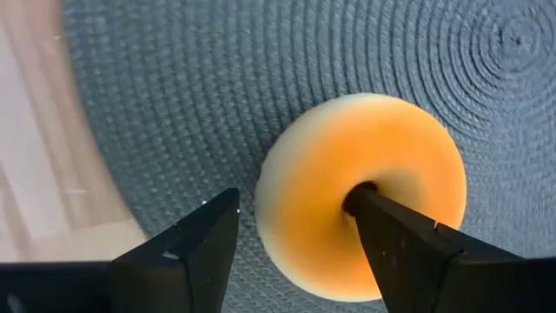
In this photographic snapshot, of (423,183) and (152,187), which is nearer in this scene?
(423,183)

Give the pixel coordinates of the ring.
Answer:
[299,209]

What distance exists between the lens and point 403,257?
7.4cm

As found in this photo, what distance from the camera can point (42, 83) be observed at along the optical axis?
0.11 meters

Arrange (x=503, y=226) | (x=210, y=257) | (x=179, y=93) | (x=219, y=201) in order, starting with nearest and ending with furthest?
(x=210, y=257)
(x=219, y=201)
(x=179, y=93)
(x=503, y=226)

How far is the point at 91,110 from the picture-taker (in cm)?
11.6

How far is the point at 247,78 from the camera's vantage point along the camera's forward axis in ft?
0.40

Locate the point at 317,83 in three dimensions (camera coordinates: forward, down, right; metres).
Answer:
(0.126, -0.033, 0.019)

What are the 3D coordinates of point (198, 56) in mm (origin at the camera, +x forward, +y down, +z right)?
(116, -41, -32)

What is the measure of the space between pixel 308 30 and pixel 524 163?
0.14m

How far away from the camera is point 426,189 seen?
104mm

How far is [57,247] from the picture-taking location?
13.0cm

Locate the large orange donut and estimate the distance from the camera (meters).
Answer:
(325, 191), 0.098 meters

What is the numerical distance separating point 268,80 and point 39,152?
4.02 inches

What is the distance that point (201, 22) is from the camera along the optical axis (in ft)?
0.38

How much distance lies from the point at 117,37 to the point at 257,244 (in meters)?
0.11

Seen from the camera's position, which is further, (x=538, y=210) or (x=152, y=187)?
(x=538, y=210)

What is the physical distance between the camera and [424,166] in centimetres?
10.2

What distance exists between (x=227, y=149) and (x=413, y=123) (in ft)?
0.25
